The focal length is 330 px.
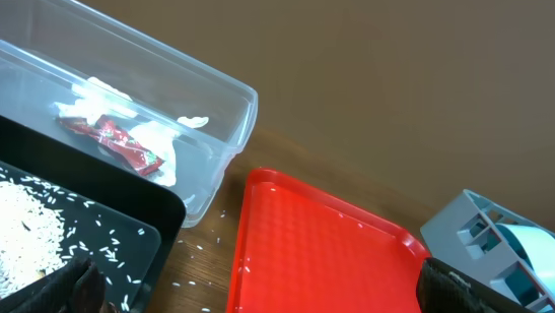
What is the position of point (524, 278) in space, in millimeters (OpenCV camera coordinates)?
(294, 146, 405)

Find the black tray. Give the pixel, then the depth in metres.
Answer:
(144, 203), 0.302 metres

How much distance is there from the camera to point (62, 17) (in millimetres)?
405

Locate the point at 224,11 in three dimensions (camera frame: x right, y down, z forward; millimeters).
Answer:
(-88, -239, 541)

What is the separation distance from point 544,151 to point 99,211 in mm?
745

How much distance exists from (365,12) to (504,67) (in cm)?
25.3

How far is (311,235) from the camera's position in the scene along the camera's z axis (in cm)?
41.9

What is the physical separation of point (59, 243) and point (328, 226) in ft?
1.045

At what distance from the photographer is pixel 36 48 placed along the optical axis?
1.411 ft

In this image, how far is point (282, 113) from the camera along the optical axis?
62.1cm

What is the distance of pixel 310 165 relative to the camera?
0.594m

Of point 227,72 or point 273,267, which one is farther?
point 227,72

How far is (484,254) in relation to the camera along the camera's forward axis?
0.457m

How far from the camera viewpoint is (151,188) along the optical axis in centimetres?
29.5

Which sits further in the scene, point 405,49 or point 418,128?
point 418,128

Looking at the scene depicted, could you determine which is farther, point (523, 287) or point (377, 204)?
point (377, 204)

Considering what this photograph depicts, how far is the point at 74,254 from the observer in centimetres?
24.8

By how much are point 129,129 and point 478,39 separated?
1.806 feet
